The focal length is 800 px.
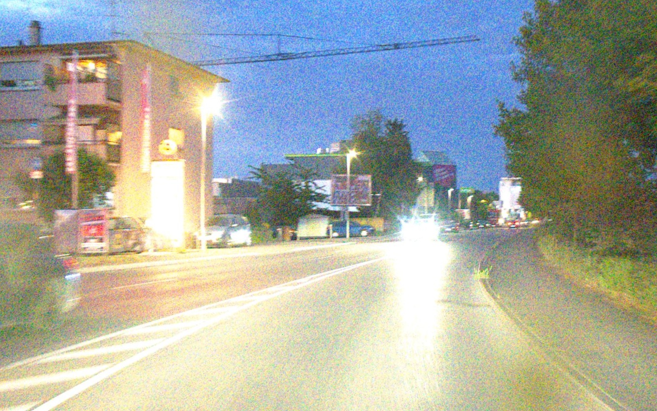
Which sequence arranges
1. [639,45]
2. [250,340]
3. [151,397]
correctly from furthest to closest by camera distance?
[639,45]
[250,340]
[151,397]

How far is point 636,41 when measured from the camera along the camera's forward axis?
1166cm

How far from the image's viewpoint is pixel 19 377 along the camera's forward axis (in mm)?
7285

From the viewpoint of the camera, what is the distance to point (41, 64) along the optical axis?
42073mm

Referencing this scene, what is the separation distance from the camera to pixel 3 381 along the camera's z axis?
7004 millimetres

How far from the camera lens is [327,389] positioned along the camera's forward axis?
692cm

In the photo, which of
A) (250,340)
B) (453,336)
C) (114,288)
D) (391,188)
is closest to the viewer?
(250,340)

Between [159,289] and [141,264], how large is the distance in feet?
27.4

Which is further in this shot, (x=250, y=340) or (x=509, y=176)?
(x=509, y=176)

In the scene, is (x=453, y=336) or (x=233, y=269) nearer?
(x=453, y=336)

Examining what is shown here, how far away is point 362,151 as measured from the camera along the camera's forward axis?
243 feet

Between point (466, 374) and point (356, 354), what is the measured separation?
1485 mm

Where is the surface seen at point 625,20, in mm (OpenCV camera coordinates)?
(3970, -2356, 10648)

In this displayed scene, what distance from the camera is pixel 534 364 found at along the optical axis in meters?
8.19

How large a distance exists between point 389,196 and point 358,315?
209 ft

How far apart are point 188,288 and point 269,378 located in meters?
9.68

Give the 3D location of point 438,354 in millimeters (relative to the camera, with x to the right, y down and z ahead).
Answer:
(1210, 1558, 8737)

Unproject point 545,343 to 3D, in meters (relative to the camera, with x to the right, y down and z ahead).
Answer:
(2.45, 1.48, 8.97)

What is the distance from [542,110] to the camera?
105ft

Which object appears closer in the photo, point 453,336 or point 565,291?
point 453,336

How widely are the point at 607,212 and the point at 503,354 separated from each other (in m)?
13.2

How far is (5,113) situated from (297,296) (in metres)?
33.2

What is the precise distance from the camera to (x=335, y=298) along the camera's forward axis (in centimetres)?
1447
